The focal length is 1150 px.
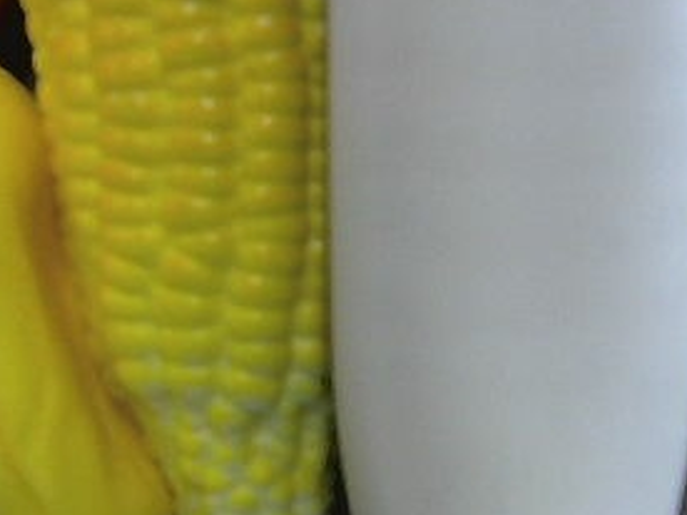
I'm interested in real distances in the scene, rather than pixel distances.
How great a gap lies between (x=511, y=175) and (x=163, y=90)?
4.7 cm

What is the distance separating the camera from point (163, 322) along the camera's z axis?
0.441 ft

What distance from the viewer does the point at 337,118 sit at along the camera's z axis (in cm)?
11.1

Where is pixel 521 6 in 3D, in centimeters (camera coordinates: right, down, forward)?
(1.5, -2.1, 9.7)

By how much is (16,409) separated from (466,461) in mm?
59

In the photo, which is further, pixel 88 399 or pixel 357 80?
pixel 88 399

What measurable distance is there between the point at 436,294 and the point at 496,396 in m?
0.011

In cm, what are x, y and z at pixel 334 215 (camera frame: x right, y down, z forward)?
(-0.1, -0.4, 11.3)

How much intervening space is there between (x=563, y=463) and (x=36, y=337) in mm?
67

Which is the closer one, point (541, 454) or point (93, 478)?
point (541, 454)

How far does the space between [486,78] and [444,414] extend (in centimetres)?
3.0

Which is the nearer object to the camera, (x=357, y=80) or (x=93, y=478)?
(x=357, y=80)

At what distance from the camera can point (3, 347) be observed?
13.6 centimetres

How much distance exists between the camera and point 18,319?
0.137 m

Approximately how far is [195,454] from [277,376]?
0.016 meters

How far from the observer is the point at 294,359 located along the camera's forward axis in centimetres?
13.5

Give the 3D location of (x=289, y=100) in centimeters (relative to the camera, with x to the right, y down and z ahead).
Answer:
(-0.6, -1.7, 12.7)

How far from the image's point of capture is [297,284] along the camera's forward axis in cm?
13.2

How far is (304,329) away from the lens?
13.4 centimetres

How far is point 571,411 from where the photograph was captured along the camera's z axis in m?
0.101

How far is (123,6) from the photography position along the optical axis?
0.421 ft
